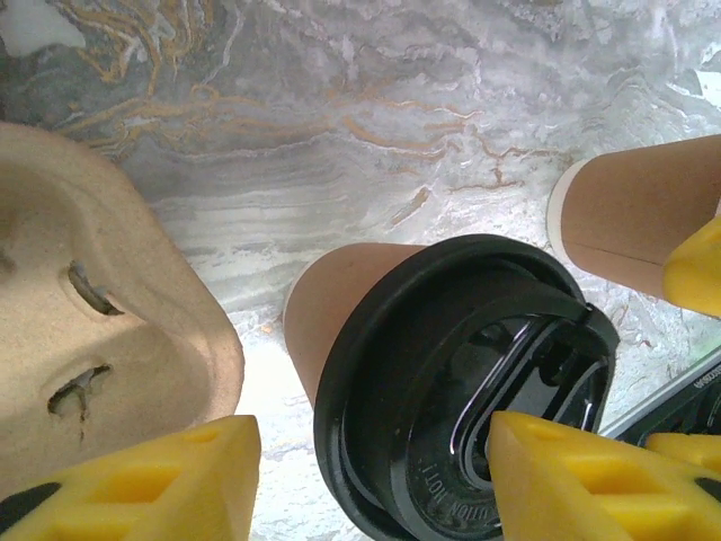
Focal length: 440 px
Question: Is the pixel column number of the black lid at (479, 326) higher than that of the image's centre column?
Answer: Yes

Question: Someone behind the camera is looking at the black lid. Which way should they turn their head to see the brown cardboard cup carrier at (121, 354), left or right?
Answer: Left

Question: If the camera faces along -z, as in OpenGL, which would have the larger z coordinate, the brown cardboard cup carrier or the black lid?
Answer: The black lid

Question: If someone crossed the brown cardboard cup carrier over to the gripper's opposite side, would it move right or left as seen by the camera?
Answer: Right

